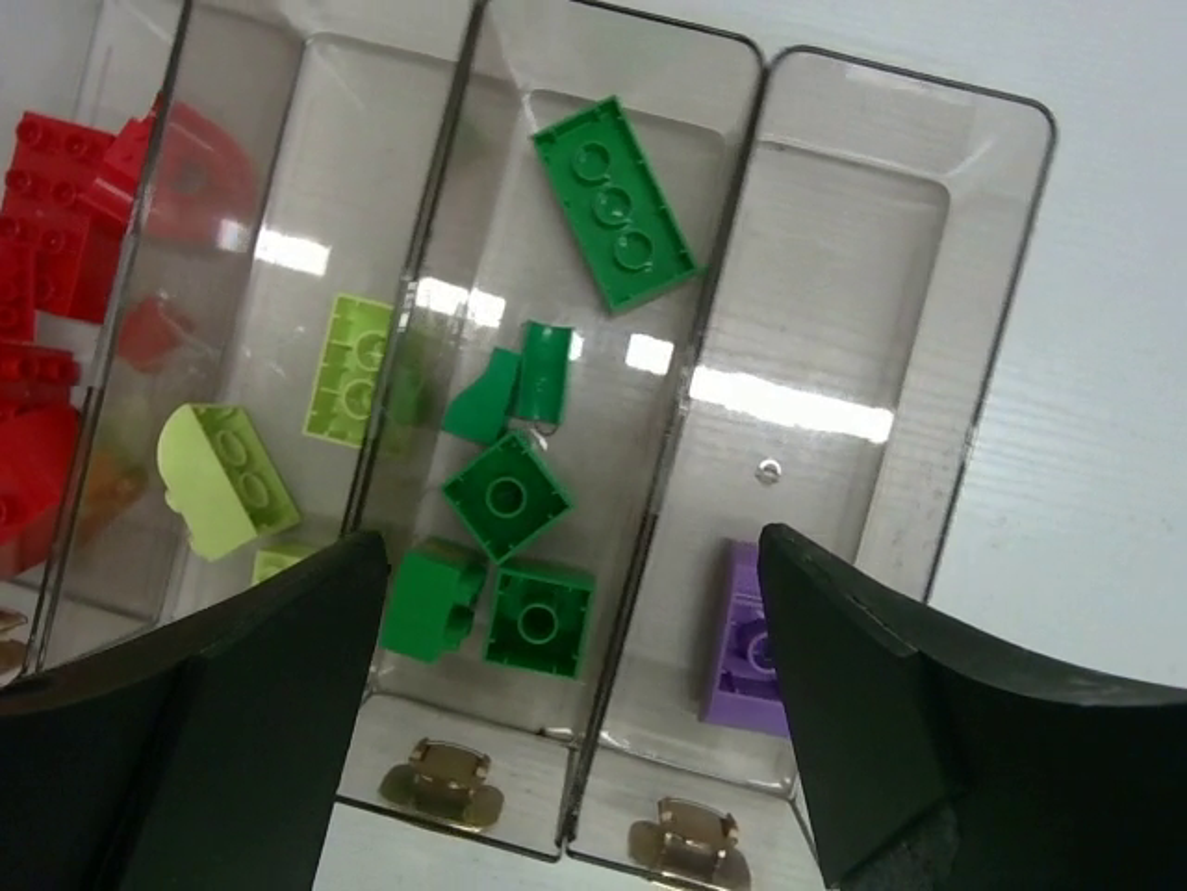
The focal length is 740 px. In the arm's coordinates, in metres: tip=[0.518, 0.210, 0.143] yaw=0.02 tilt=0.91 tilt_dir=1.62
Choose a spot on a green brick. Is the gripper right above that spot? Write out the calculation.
Green brick: at (542, 598)
Going straight down, the gripper lands at: (594, 517)
Gap right in the picture ~ -0.016 m
Gap up in the picture ~ -0.025 m
Picture right, in the arm's axes = (cos(yaw), sin(yaw)) = (cos(0.02), sin(0.02)) = (1.000, 0.020)
Picture up, in the arm's axes = (-sin(yaw), cos(yaw)) = (-0.020, 1.000)
Move = gap right * picture right + gap up * picture up = -0.016 * (1.000, 0.020) + (-0.025) * (-0.020, 1.000) = (-0.015, -0.025) m
Target = tip + move = (0.518, 0.210) + (-0.015, -0.025) = (0.503, 0.185) m
Distance to move = sqrt((-0.015)**2 + (-0.025)**2) = 0.029 m
Lined up (within 0.02 m)? 0.029 >= 0.02, so no
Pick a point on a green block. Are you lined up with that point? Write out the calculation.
Green block: at (633, 242)
Going straight down, the gripper lands at: (594, 517)
Gap right in the picture ~ 0.014 m
Gap up in the picture ~ 0.092 m
Picture right, in the arm's axes = (cos(yaw), sin(yaw)) = (cos(0.02), sin(0.02)) = (1.000, 0.020)
Picture up, in the arm's axes = (-sin(yaw), cos(yaw)) = (-0.020, 1.000)
Move = gap right * picture right + gap up * picture up = 0.014 * (1.000, 0.020) + 0.092 * (-0.020, 1.000) = (0.012, 0.092) m
Target = tip + move = (0.518, 0.210) + (0.012, 0.092) = (0.530, 0.302) m
Distance to move = sqrt(0.012**2 + 0.092**2) = 0.093 m
Lined up (within 0.02 m)? 0.093 >= 0.02, so no
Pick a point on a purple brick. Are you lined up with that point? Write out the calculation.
Purple brick: at (739, 700)
Going straight down, the gripper lands at: (594, 517)
Gap right in the picture ~ 0.047 m
Gap up in the picture ~ -0.059 m
Picture right, in the arm's axes = (cos(yaw), sin(yaw)) = (cos(0.02), sin(0.02)) = (1.000, 0.020)
Picture up, in the arm's axes = (-sin(yaw), cos(yaw)) = (-0.020, 1.000)
Move = gap right * picture right + gap up * picture up = 0.047 * (1.000, 0.020) + (-0.059) * (-0.020, 1.000) = (0.048, -0.058) m
Target = tip + move = (0.518, 0.210) + (0.048, -0.058) = (0.566, 0.152) m
Distance to move = sqrt(0.048**2 + (-0.058)**2) = 0.075 m
Lined up (within 0.02 m)? 0.075 >= 0.02, so no
